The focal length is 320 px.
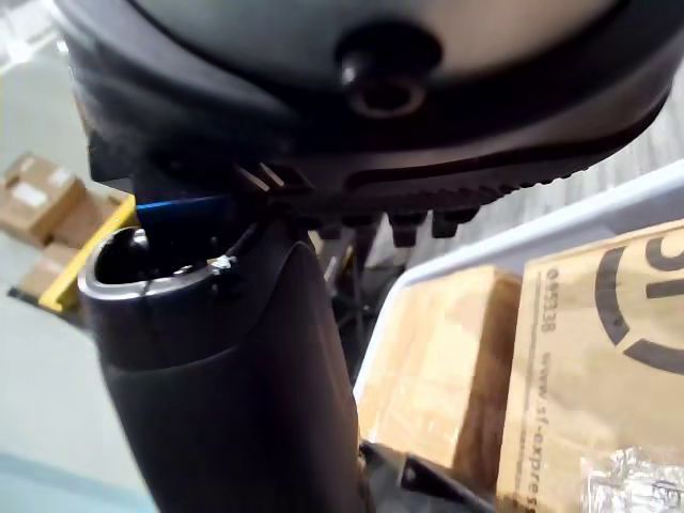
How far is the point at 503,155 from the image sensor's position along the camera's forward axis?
0.061 meters

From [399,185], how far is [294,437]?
0.056 m

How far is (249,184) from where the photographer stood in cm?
6.2

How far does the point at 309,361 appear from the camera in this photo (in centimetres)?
6.9

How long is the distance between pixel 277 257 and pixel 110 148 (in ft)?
0.121

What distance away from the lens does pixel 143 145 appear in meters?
0.058

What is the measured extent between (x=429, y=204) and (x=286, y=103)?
1.52 inches

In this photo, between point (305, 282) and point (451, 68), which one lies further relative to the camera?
point (305, 282)

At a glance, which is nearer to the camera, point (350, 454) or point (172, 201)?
point (172, 201)

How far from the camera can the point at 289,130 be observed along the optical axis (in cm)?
5.3

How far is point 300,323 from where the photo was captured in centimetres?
6.7

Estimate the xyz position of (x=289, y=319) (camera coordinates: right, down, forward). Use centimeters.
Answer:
(-1.2, 1.1, 6.4)

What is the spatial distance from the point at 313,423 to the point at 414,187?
0.181 feet

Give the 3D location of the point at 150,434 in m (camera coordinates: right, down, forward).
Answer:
(-0.037, 0.032, 0.060)

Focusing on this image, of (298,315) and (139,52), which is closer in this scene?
(139,52)

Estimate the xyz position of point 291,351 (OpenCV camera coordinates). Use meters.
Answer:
(-0.011, 0.018, 0.064)

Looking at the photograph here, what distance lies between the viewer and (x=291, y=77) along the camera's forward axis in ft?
0.158

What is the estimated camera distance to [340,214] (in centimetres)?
7.5

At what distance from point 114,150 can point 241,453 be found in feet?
0.203

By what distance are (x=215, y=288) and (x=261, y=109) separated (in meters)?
0.030

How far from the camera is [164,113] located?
53mm
